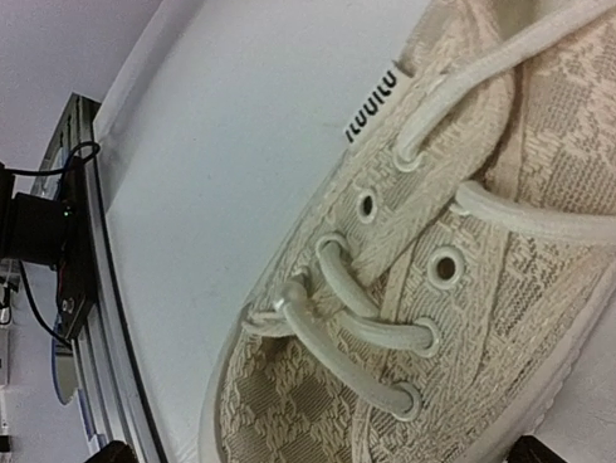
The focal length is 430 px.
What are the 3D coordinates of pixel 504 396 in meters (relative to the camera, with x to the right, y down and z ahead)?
(0.036, 0.030, 0.069)

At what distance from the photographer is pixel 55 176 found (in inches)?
16.82

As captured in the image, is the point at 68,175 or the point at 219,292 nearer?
the point at 219,292

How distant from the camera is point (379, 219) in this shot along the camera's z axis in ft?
0.317

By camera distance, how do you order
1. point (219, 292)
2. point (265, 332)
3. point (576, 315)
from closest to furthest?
1. point (576, 315)
2. point (265, 332)
3. point (219, 292)

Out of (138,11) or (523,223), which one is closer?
(523,223)

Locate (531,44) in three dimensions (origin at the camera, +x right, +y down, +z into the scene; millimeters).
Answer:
(39, -34, 65)

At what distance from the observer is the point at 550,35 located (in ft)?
0.206

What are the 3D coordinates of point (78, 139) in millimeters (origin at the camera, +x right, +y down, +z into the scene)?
(-263, -107, 443)

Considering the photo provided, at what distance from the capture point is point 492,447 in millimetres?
71

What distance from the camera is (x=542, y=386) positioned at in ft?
0.211

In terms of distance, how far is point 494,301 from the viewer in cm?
7.5

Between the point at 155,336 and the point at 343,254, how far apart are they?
0.201 meters

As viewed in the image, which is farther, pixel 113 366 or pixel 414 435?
pixel 113 366

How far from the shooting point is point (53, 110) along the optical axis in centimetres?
46.5

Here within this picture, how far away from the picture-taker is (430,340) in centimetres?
8.6

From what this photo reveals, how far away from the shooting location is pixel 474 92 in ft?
0.248

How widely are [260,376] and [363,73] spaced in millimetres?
135

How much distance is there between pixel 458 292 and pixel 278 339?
59mm

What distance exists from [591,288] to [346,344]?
0.057 m

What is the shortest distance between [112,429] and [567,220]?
1.002ft

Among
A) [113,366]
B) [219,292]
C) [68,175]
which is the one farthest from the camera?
[68,175]

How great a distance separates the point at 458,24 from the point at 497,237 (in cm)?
4.4
